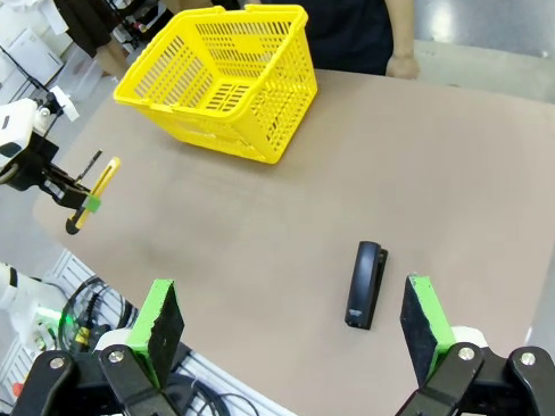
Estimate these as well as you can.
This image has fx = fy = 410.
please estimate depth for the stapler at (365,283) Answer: roughly 52.4cm
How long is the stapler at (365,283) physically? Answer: roughly 11.8cm
